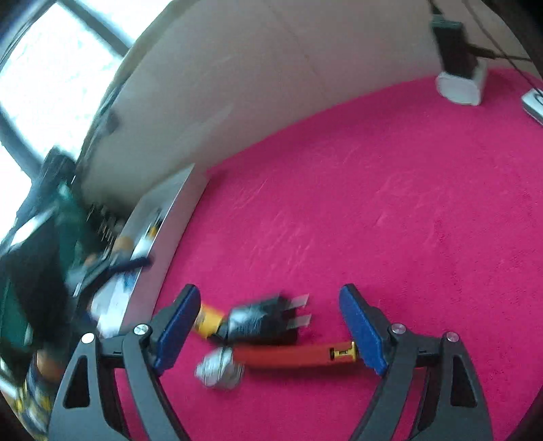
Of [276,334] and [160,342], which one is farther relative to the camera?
[276,334]

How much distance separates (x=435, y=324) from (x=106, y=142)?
1.887 feet

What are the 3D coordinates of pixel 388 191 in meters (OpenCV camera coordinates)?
(0.089, -0.028, 0.138)

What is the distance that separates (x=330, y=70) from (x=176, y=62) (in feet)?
0.719

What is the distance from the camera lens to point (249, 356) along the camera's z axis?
11.3 cm

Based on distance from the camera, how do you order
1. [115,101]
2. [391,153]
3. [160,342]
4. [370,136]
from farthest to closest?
[115,101], [370,136], [391,153], [160,342]

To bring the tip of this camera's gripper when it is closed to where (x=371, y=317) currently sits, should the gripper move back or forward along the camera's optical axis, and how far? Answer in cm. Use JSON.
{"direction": "back", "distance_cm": 4.0}

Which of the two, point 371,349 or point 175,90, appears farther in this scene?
point 175,90

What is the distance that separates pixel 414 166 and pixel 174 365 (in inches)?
11.21

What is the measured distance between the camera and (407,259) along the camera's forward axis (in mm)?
107

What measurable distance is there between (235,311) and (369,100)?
0.926 ft

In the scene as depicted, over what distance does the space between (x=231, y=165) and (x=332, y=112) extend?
6.99 inches

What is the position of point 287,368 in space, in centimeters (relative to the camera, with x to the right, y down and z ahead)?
(1.1, 8.9, 11.1)

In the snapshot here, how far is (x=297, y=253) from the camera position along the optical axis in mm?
160

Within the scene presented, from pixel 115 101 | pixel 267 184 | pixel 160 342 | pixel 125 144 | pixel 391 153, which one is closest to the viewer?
pixel 160 342

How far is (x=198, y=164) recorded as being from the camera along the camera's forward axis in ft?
1.227

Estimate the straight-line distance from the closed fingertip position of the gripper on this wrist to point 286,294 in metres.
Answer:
0.022

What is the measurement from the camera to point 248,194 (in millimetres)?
244

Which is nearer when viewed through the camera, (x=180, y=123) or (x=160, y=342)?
(x=160, y=342)

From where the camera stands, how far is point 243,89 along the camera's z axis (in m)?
0.249

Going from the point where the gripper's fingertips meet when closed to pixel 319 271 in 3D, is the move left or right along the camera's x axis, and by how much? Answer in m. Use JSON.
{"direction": "right", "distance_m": 0.033}

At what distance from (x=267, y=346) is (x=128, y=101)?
418mm

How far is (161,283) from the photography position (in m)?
0.250

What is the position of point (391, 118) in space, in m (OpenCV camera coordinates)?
(0.130, -0.117, 0.173)

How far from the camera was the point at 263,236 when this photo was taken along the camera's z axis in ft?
0.628

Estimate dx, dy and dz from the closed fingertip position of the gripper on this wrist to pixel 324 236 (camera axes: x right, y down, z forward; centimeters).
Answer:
(4.0, -3.0, 2.4)

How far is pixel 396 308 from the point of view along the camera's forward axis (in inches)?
3.78
